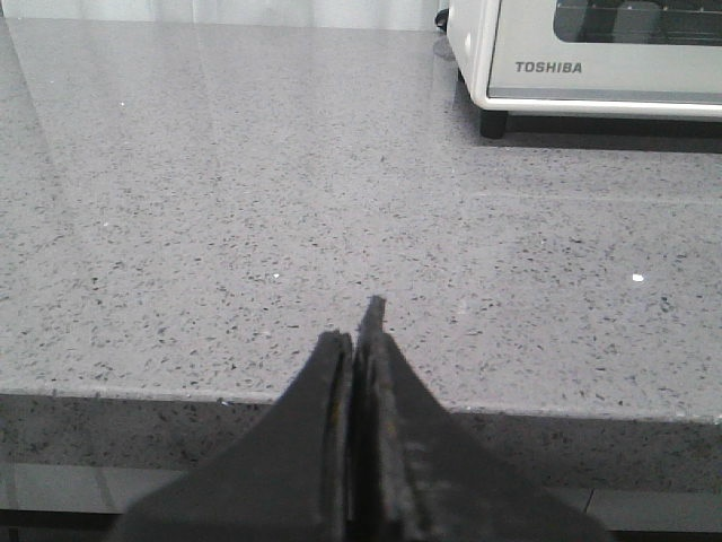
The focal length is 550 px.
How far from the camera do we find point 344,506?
7.9 centimetres

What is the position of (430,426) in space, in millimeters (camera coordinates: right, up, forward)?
(10, -26, 80)

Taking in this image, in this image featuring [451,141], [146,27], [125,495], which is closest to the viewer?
[125,495]

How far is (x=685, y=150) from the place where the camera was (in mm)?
369

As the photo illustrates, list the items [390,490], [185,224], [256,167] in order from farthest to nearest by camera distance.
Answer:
[256,167] > [185,224] > [390,490]

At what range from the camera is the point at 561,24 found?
0.33m

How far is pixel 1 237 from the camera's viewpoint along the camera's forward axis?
267mm

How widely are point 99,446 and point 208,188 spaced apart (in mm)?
161

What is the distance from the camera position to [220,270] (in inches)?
9.64

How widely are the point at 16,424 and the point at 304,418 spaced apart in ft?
0.52

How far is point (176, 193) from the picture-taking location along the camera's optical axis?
1.014 ft

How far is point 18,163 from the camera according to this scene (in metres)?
0.34

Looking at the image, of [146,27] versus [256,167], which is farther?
[146,27]

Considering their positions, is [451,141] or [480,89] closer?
[480,89]

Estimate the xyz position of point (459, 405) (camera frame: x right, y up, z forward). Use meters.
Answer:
(0.032, -0.052, 0.181)

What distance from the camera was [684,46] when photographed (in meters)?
0.33

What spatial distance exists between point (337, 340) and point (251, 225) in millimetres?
174

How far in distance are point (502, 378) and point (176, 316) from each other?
0.12 m

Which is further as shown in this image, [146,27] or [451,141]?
[146,27]

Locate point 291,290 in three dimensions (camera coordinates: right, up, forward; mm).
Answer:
(-30, -19, 233)

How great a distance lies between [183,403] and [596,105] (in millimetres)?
294

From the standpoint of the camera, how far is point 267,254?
257 mm

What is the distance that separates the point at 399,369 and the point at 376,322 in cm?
2.3
